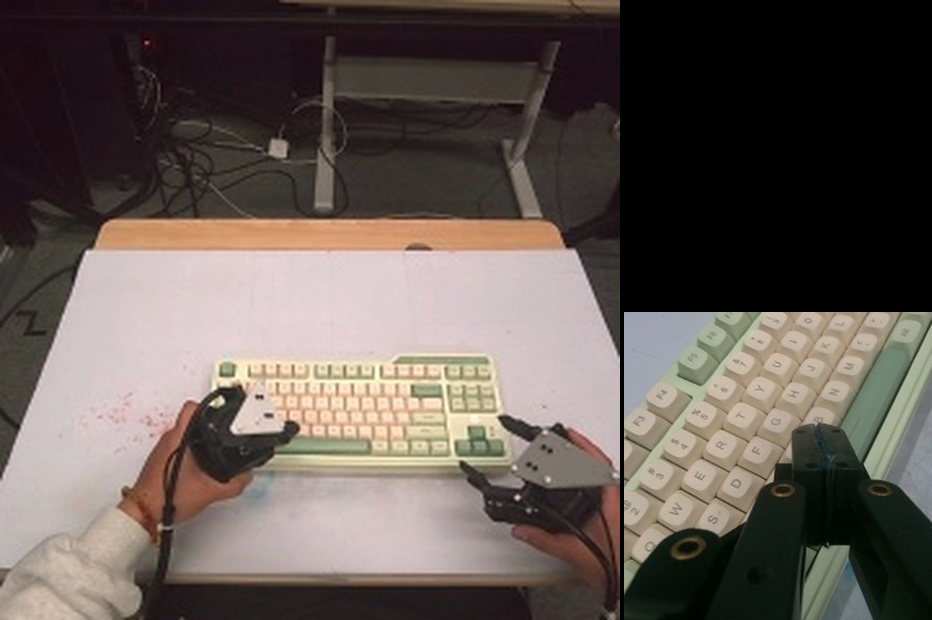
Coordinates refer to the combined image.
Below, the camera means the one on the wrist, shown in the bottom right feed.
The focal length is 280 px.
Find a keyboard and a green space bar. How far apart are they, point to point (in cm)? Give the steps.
Keyboard: pixel (723, 408), depth ≈ 15.0 cm
Green space bar: pixel (876, 396), depth ≈ 14.3 cm
Gap in the image plane ≈ 8.1 cm
Depth gap = 15.0 - 14.3 = 0.7 cm
Distance = √(gap in the image plane² + depth gap²) = √(8.1² + 0.7²) = 8.1 cm
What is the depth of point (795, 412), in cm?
14.6
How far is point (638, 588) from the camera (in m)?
0.051
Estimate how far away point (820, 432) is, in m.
0.109
